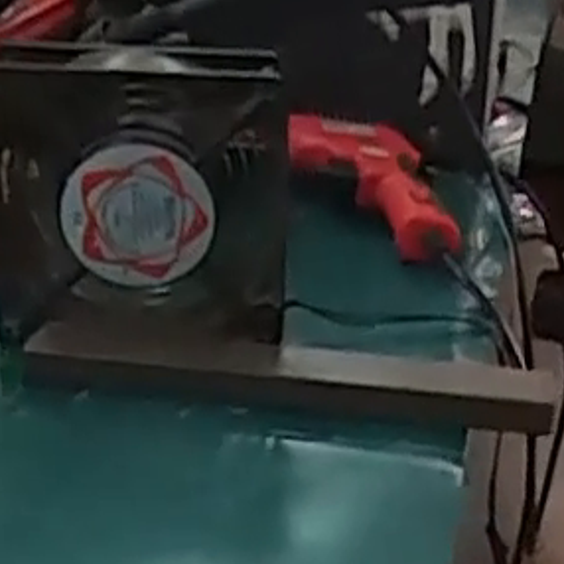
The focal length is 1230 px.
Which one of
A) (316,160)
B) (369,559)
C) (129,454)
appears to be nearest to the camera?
(369,559)

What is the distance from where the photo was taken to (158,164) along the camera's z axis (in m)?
0.50

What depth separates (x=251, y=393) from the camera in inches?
19.01

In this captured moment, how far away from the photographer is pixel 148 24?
28.70 inches

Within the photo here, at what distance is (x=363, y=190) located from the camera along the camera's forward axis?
26.35 inches

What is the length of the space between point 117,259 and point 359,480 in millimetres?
143

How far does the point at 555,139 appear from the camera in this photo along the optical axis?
1.48 meters

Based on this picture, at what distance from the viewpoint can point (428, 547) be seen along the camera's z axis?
0.40m

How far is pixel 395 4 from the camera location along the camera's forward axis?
2.330 ft

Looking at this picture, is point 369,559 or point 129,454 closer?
point 369,559

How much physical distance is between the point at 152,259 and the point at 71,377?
0.201ft

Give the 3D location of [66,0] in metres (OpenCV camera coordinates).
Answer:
(-0.148, -0.194, 0.882)

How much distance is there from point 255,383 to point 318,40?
0.29 meters

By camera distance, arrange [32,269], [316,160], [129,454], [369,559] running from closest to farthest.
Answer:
[369,559] < [129,454] < [32,269] < [316,160]

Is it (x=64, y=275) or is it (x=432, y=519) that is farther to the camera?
(x=64, y=275)

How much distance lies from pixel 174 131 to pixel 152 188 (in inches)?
1.03

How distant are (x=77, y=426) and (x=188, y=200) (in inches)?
4.00

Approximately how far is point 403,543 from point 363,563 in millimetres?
17

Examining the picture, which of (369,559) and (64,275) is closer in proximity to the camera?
(369,559)

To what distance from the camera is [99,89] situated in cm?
49.1

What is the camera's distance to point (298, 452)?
1.526 feet

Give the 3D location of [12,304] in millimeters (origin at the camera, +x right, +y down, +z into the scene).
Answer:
(-111, 10, 526)

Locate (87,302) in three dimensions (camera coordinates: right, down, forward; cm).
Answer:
(-8.2, 0.9, 53.4)
